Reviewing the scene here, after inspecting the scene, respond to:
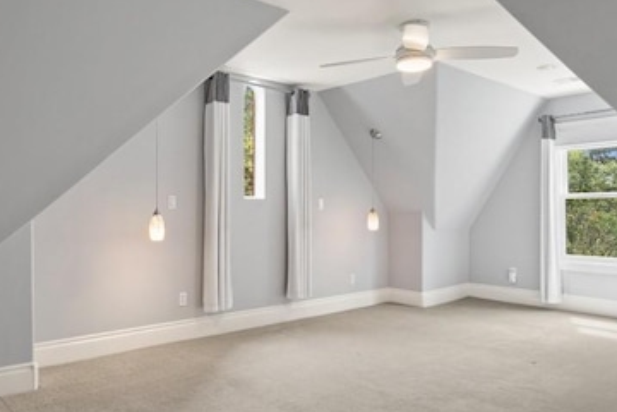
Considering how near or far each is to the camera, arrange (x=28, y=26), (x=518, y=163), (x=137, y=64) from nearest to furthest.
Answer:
(x=28, y=26) → (x=137, y=64) → (x=518, y=163)

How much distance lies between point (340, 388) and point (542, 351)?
7.42 feet

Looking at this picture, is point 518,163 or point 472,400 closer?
point 472,400

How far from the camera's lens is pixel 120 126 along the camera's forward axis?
11.5 ft

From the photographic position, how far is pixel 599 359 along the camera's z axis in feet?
16.1

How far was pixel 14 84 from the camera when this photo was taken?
9.43 ft

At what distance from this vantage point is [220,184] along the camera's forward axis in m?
5.32

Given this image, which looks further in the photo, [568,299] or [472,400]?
[568,299]

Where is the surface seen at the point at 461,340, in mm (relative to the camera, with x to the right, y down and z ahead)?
(1523, 1358, 5504)

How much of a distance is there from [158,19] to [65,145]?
1.01 metres

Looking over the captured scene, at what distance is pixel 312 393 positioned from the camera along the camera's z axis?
3842 mm

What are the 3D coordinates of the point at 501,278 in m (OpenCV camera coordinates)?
(2.70, 1.04, 7.81)

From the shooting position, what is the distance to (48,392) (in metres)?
3.69

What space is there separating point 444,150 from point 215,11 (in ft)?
12.3

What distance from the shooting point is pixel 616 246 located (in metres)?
6.92

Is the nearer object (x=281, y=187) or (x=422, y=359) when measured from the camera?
(x=422, y=359)

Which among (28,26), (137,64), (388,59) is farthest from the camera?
(388,59)

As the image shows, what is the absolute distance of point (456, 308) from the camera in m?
7.26

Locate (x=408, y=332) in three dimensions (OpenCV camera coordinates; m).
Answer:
(1.06, 1.36, 5.85)

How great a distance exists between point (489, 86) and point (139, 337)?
470 centimetres

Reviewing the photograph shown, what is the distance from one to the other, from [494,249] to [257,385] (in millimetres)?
4983

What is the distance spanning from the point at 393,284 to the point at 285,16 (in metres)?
4.67

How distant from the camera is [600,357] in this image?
4.95 metres
